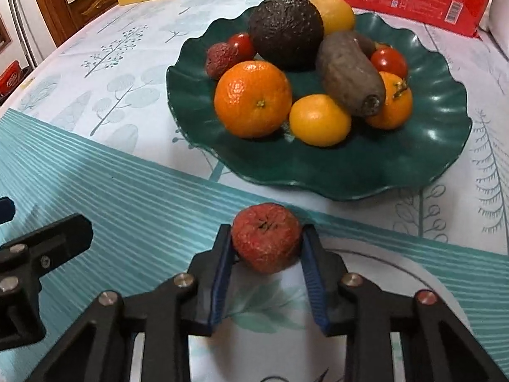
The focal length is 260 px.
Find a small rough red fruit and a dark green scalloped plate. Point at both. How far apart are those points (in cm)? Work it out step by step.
Small rough red fruit: pixel (266, 230), depth: about 10.5 cm
Dark green scalloped plate: pixel (373, 161), depth: about 14.4 cm
Offset in the image plane: about 7.1 cm
Depth offset = 14.4 - 10.5 = 3.9 cm
Total distance = sqrt(offset in the image plane^2 + depth offset^2) = sqrt(7.1^2 + 3.9^2) = 8.1 cm
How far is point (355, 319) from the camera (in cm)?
6.2
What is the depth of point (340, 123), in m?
0.138
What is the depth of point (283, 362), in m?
0.092
